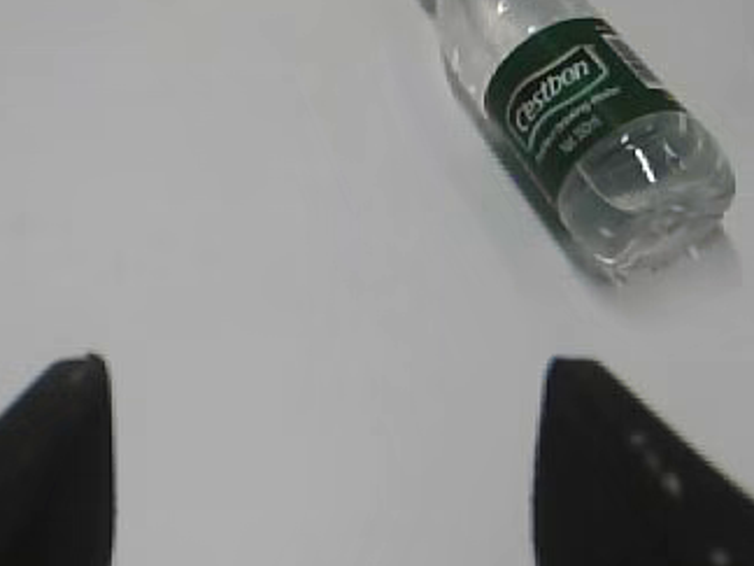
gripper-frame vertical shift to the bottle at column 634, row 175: Down: 3.2 inches
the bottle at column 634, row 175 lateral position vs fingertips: Right: 4.4 inches
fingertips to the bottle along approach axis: 10.4 inches
